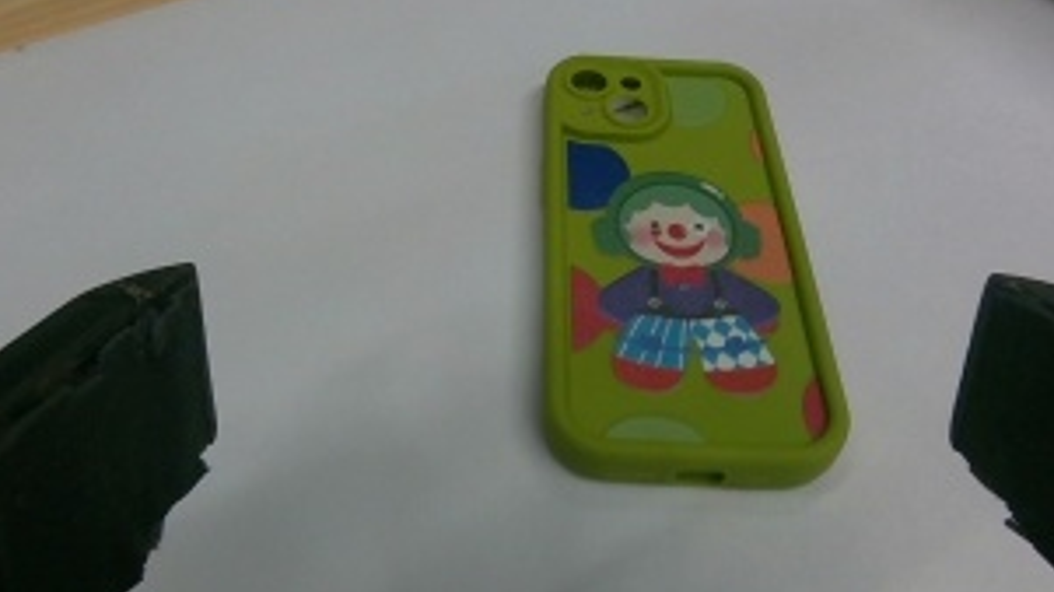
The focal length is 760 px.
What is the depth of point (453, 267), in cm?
22.6
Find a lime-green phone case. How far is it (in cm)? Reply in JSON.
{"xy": [695, 383], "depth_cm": 19.3}
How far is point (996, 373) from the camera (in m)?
0.082
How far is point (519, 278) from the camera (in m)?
0.224
